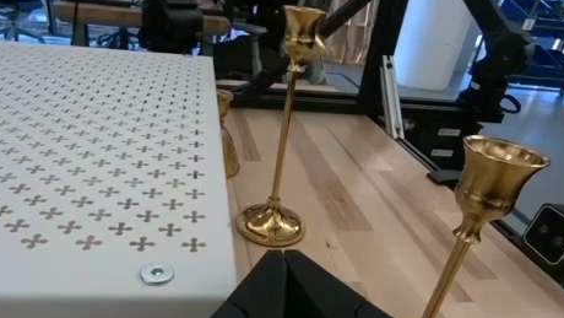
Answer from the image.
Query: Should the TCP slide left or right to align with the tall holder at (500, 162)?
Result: right
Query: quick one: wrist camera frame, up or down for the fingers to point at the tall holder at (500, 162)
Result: up
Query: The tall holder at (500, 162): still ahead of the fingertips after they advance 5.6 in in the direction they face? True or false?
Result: False
